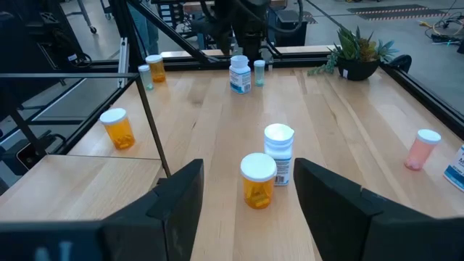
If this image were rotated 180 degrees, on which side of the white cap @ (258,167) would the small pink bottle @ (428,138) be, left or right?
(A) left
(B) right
(A)
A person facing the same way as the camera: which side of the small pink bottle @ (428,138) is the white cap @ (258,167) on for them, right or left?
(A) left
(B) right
(A)
